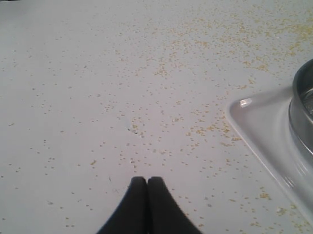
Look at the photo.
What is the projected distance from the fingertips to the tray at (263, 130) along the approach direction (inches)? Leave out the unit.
7.5

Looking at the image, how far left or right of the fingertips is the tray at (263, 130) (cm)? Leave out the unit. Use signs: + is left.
-13.3

